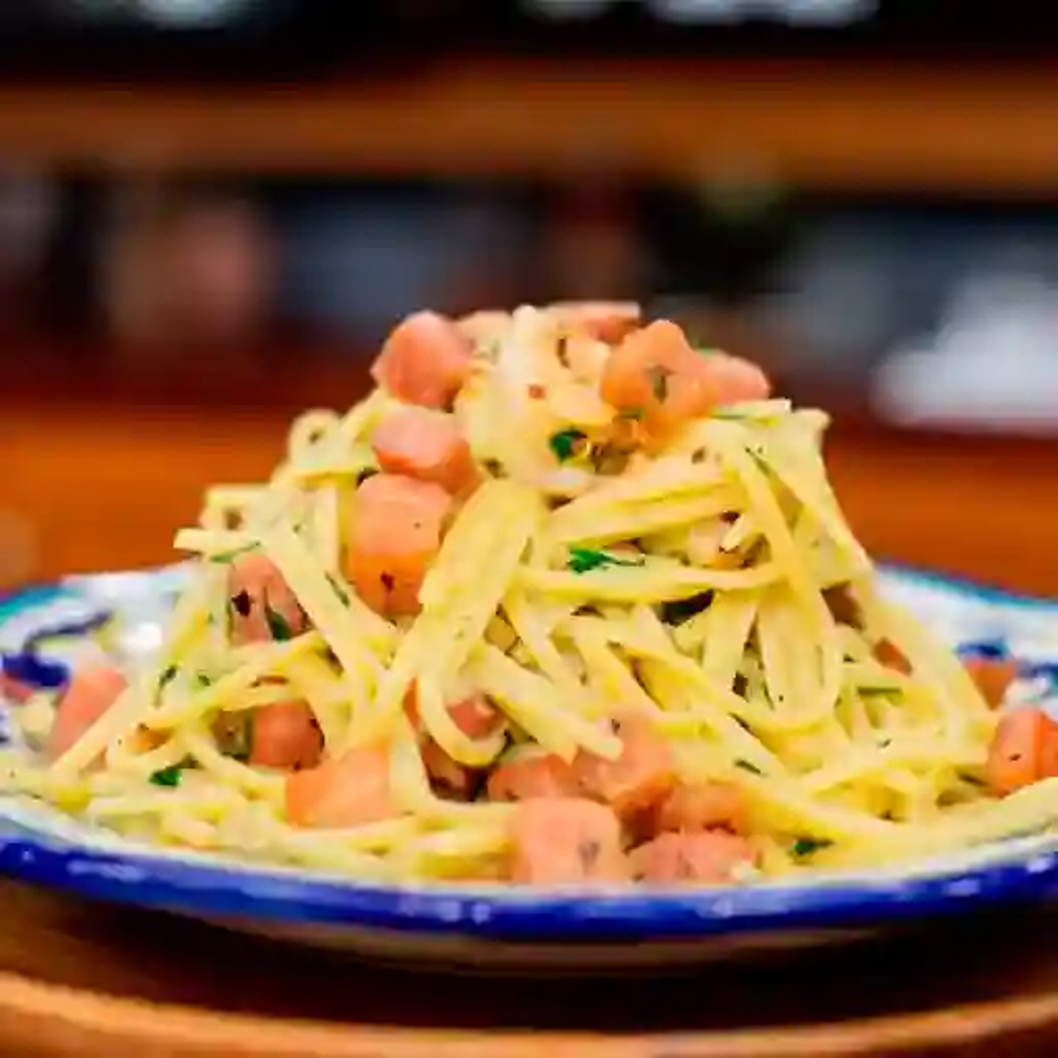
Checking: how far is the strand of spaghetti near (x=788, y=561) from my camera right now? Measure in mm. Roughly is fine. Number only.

733

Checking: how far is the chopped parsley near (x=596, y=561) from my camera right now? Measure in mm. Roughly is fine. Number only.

725

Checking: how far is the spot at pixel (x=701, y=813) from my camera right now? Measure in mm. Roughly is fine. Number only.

659

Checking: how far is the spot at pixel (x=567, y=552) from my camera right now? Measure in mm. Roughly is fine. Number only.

724

